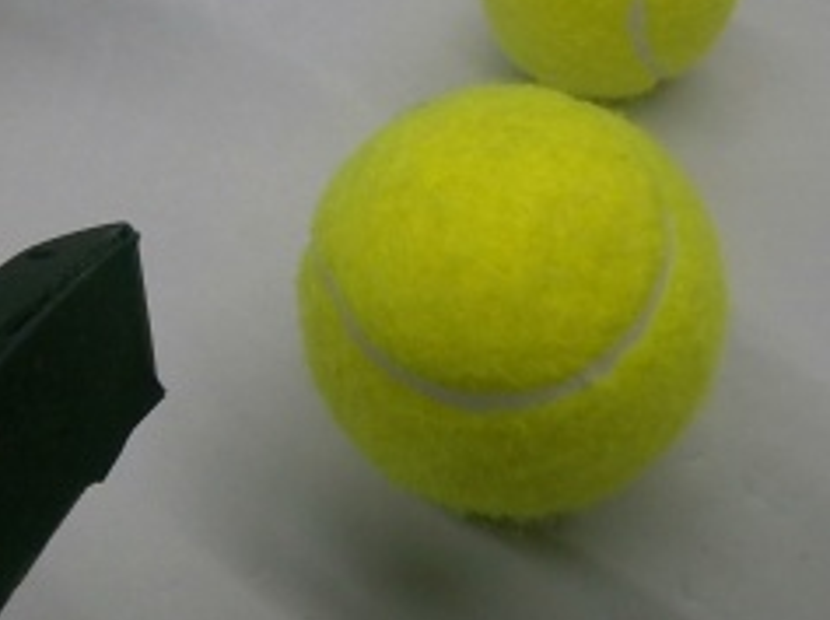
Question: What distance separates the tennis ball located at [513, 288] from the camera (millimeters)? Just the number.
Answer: 91

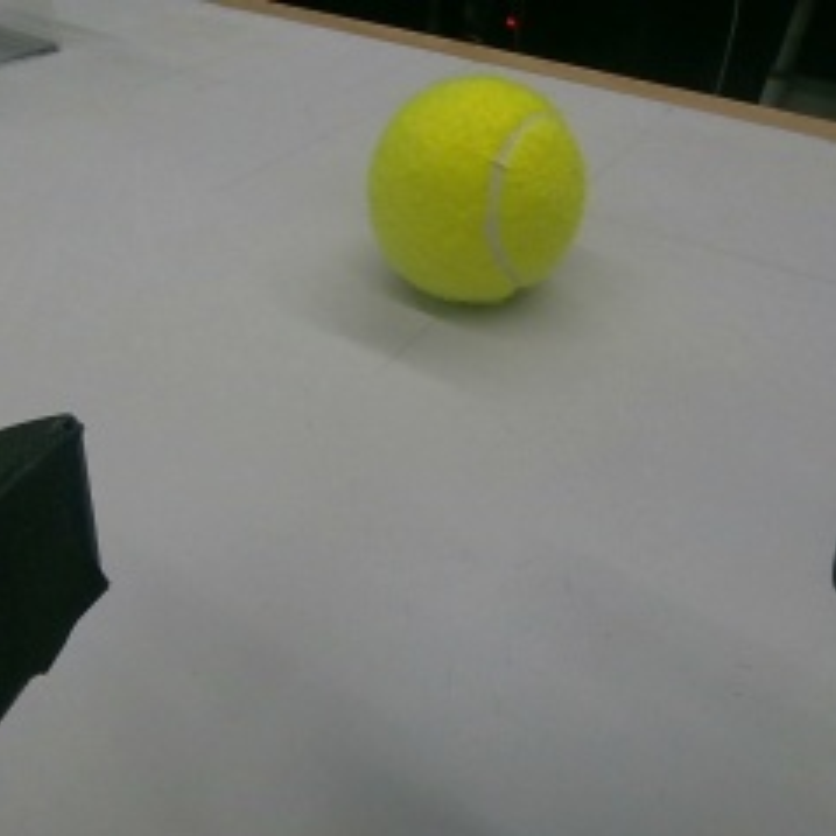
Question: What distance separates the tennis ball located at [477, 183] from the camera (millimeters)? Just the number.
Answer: 203

